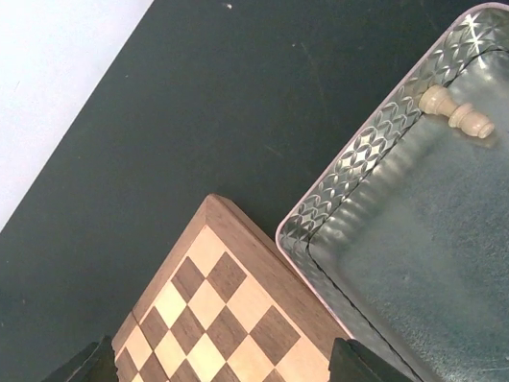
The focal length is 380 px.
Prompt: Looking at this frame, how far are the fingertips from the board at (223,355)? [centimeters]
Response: 20.1 cm

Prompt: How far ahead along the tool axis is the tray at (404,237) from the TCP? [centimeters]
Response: 14.0 cm

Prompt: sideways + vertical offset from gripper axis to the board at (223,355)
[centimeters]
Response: Right 0.3 cm, down 13.9 cm

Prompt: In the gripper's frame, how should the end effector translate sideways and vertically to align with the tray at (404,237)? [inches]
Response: Right 4.6 in, down 1.4 in

